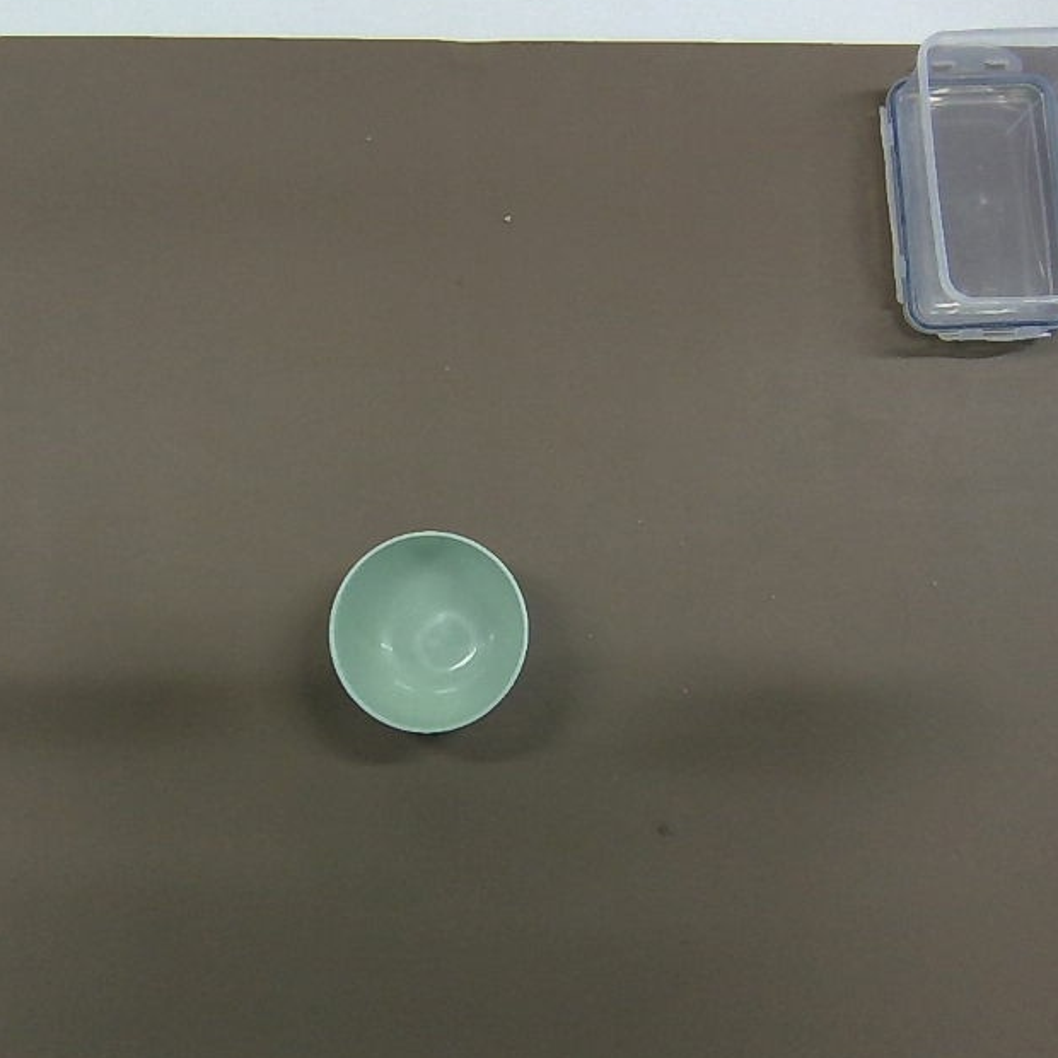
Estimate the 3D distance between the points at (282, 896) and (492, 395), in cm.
39.5
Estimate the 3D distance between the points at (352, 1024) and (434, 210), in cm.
59.5
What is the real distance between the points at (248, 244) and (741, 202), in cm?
37.6
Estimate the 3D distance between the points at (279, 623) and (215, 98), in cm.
40.5
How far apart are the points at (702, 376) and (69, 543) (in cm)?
48.4
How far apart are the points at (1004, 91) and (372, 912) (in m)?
0.772
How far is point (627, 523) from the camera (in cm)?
85.8
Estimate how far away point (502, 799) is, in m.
0.839
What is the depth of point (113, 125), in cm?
89.6
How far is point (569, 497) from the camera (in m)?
0.865
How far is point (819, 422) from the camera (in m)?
0.870
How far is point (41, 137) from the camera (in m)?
0.895
